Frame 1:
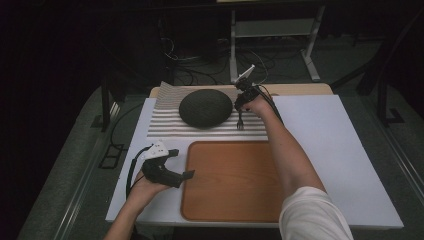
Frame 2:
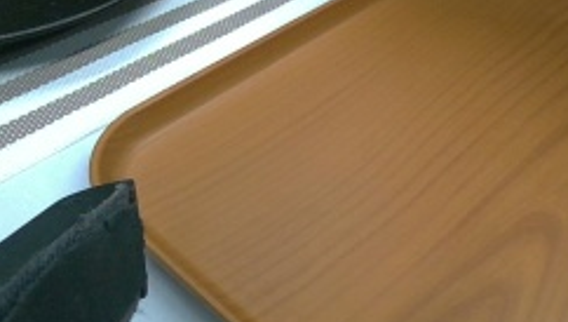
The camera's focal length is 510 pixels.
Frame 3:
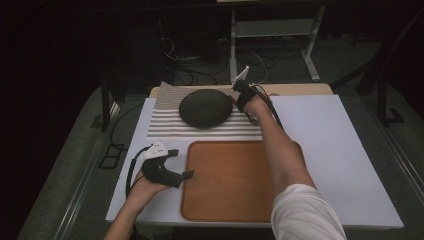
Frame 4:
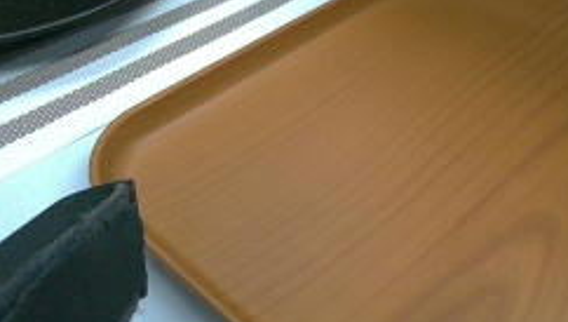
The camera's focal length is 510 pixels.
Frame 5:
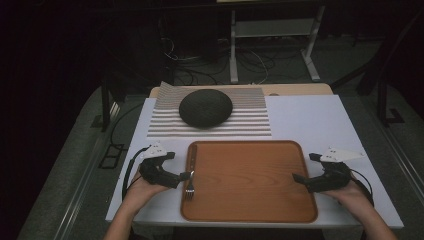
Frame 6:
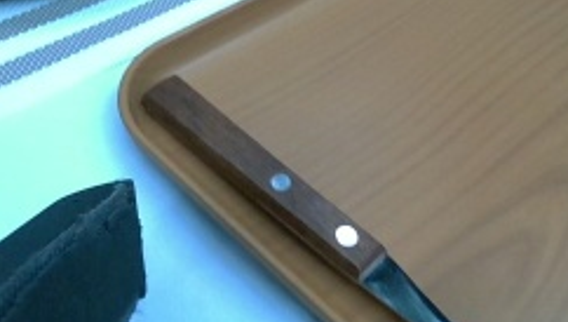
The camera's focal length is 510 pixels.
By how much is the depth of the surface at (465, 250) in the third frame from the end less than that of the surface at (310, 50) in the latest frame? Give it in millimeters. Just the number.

38

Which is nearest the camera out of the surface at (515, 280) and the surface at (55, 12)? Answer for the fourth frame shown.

surface at (515, 280)

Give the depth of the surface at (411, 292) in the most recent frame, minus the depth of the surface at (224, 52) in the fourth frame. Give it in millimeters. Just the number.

-106

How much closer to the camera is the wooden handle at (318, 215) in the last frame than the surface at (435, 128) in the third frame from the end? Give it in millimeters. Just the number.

63

